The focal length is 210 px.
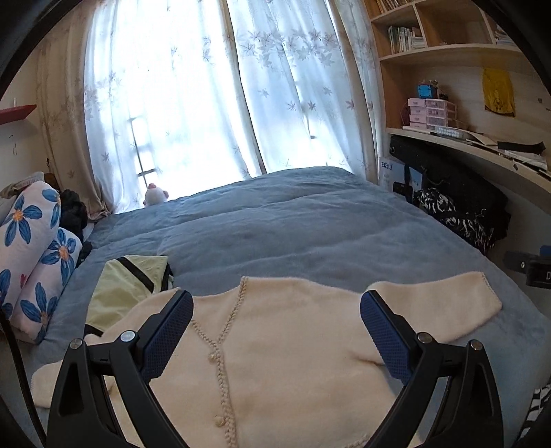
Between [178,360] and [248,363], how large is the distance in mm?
144

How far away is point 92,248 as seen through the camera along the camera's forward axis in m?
0.780

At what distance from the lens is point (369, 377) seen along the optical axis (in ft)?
0.836

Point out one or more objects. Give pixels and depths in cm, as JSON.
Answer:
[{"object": "pale green garment", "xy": [127, 286], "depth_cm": 47.2}, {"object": "blue bed cover", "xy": [310, 227], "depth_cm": 66.7}, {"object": "cream knit cardigan", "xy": [289, 348], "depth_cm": 33.4}]

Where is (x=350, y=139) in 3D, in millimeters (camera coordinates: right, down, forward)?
(459, -563, 1120)

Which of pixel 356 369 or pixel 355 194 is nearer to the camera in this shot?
pixel 356 369

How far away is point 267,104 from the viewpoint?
1.017m

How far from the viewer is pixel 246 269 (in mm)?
545

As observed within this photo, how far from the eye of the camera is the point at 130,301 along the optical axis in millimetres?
445

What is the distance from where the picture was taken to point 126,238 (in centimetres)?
80.1

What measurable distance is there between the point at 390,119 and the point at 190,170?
1.257 meters

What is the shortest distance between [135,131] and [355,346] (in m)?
1.489

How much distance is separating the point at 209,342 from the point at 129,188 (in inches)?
48.02

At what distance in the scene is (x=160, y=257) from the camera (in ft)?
1.783

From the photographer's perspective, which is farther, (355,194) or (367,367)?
(355,194)

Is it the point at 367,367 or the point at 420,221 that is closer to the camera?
the point at 367,367

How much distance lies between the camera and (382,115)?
1.032 meters

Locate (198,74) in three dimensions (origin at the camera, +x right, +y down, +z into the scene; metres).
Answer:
(-0.416, -0.876, 0.868)
